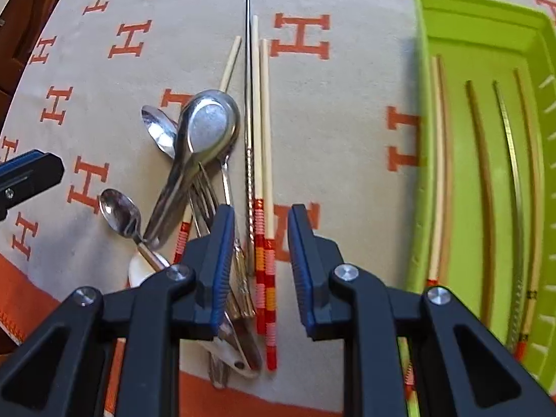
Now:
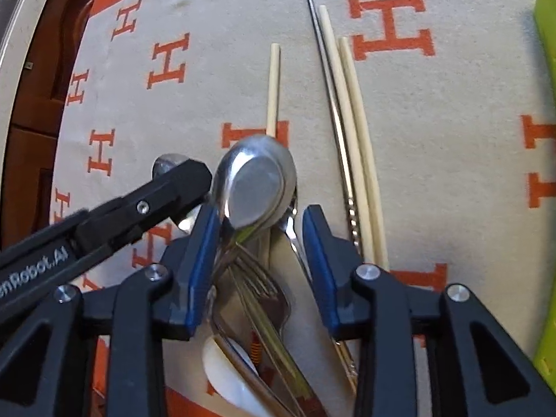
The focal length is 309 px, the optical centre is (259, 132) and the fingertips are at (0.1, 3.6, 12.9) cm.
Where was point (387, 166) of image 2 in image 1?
[279, 128]
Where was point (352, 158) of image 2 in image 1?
[254, 120]
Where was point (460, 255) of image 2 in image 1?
[329, 197]
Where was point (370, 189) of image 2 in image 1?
[264, 142]
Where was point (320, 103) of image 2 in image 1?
[239, 81]
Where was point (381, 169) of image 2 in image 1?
[274, 129]
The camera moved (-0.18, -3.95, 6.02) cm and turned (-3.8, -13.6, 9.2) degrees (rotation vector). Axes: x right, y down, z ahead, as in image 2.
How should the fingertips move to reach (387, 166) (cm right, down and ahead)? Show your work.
Same point in image 1: (279, 128)
Lens distortion: small
Corrected for the turn = (279, 128) rotated by (3.8, 13.6, -9.2) degrees = (353, 97)
Parallax in y = 97 - 166 = -69 px
Pixels from centre = 97 - 132 = -35 px
Depth = (focal length × move down - pixels from centre × move ahead) / parallax = (309 × (-3.95) - (-35) × 6.02) / (-69) = (-1220.55 - (-210.7)) / (-69) = -1009.85 / (-69) = 14.6 cm
Right of the camera ≈ 6.5 cm
Down from the camera ≈ 1.7 cm
Offset = (right, down, depth) - fingertips = (6.5, 1.7, 14.6) - (0.1, 3.6, 12.9) = (6.4, -1.9, 1.7) cm
Would closing now pinch that exact spot? no
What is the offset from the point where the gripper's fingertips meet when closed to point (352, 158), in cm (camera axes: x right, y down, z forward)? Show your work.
Same point in image 1: (254, 120)
Lens distortion: small
Corrected for the turn = (254, 120) rotated by (3.8, 13.6, -9.2) degrees = (325, 94)
Parallax in y = 94 - 158 = -64 px
Pixels from centre = 94 - 132 = -38 px
Depth = (focal length × move down - pixels from centre × move ahead) / parallax = (309 × (-3.95) - (-38) × 6.02) / (-64) = (-1220.55 - (-228.76)) / (-64) = -991.79 / (-64) = 15.5 cm
Right of the camera = (x - centre x) × depth / focal length = (352 - 259) × 15.5 / 309 = 4.7 cm
Down from the camera = (y - centre y) × depth / focal length = (158 - 132) × 15.5 / 309 = 1.3 cm
Offset = (right, down, depth) - fingertips = (4.7, 1.3, 15.5) - (0.1, 3.6, 12.9) = (4.6, -2.3, 2.6) cm
Would closing now pinch that exact spot? no
